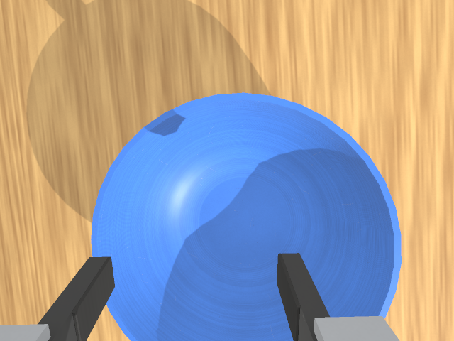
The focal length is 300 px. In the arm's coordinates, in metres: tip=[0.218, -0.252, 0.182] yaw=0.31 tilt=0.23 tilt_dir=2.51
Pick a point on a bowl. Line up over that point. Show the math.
Bowl: pixel (233, 217)
Where the gripper would land: (224, 214)
Gap right in the image ~ 0.006 m
Gap up in the image ~ -0.002 m
Image right, in the arm's axes = (cos(yaw), sin(yaw)) = (cos(0.31), sin(0.31)) = (0.952, 0.305)
Image up, in the arm's axes = (-sin(yaw), cos(yaw)) = (-0.305, 0.952)
Move = gap right * image right + gap up * image up = 0.006 * (0.952, 0.305) + (-0.002) * (-0.305, 0.952) = (0.006, 0.000) m
New position = tip + move = (0.218, -0.252) + (0.006, 0.000) = (0.224, -0.252) m
Length of the move = sqrt(0.006**2 + 0.000**2) = 0.006 m
Lined up already (within 0.02 m)? 0.006 < 0.02, so yes
